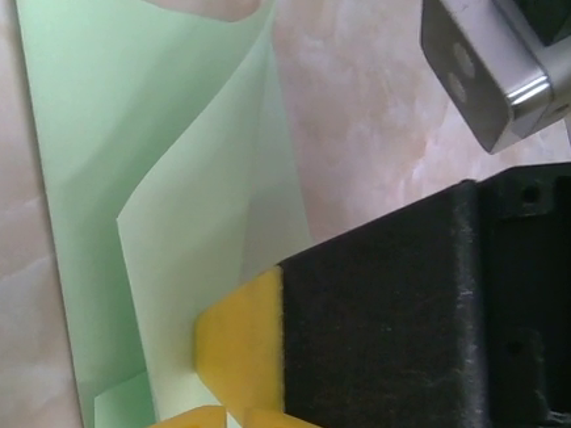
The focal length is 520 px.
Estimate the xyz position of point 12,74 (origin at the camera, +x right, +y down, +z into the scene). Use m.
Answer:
(-0.061, -0.032, 0.112)

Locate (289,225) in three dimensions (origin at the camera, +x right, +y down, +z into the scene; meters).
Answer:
(0.001, 0.004, 0.177)

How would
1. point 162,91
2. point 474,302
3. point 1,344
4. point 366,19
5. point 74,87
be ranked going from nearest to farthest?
point 474,302 → point 1,344 → point 74,87 → point 162,91 → point 366,19

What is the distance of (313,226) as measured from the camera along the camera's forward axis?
7.36 inches

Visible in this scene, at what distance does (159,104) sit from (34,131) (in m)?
0.04

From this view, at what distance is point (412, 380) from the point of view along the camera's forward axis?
80 mm

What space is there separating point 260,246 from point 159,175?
4.2 cm

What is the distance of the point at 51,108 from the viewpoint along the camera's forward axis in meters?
0.12

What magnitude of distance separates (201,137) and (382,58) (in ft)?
0.41

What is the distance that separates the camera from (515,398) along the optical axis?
8.0 centimetres

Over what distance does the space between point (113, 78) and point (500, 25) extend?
0.09 m

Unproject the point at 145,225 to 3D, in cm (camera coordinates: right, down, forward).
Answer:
(-3.7, 0.3, 13.3)

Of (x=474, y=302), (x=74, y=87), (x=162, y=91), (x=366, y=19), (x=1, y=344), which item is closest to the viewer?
(x=474, y=302)

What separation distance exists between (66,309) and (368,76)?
0.17 metres

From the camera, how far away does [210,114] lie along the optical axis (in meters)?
0.16

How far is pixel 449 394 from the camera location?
77 millimetres

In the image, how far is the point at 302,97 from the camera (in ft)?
0.64

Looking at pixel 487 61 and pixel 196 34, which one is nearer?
pixel 487 61

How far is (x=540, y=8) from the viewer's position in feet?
0.37

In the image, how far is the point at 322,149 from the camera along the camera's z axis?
0.20 m

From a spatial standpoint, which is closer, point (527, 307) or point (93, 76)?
point (527, 307)
